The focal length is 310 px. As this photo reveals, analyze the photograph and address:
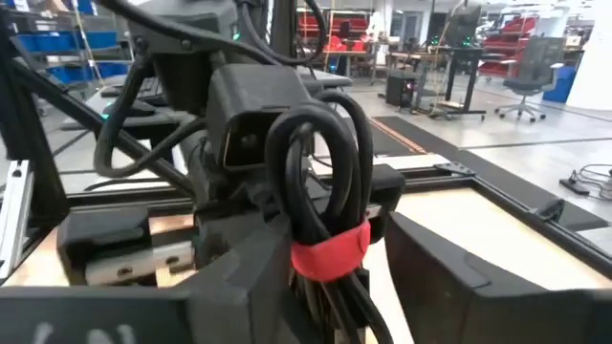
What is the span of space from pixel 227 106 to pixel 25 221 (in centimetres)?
45.0

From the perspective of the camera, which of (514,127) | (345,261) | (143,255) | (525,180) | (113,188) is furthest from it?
(514,127)

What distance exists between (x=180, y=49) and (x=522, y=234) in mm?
533

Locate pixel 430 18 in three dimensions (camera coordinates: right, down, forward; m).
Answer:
(1.811, -2.319, 4.616)

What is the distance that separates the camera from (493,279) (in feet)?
0.202

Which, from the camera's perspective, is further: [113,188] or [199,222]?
[113,188]

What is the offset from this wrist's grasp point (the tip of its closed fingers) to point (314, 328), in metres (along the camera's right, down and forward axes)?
(-0.009, 0.044, 0.016)

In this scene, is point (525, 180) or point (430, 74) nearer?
point (525, 180)

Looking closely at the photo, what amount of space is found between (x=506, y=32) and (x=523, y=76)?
75.3 centimetres

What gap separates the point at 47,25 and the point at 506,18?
20.647 ft

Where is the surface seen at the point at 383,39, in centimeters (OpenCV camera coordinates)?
(116.8, -210.5, 486.1)

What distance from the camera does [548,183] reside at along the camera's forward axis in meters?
2.559

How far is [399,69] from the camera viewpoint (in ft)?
16.121

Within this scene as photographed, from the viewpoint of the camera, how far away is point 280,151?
0.105 m

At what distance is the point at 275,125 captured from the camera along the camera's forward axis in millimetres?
103

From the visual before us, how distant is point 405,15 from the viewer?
4739 mm

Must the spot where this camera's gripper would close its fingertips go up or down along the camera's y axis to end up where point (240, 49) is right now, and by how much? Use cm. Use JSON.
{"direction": "up", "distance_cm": 8.8}

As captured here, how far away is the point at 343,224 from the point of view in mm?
112

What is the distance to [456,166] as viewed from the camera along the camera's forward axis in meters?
0.671

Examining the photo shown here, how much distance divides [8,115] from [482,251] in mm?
664

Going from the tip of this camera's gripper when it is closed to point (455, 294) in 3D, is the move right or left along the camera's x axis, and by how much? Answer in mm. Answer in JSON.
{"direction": "right", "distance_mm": 20}

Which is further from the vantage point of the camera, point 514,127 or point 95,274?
point 514,127

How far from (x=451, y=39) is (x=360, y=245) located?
5.186m

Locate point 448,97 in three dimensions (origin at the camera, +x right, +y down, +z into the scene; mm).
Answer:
(2104, -1147, 4678)

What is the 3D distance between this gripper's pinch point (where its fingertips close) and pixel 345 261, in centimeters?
1.3

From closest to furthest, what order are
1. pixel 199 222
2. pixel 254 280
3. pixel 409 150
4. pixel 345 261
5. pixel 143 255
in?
pixel 254 280 < pixel 345 261 < pixel 143 255 < pixel 199 222 < pixel 409 150

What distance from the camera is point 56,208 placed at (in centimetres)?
46.9
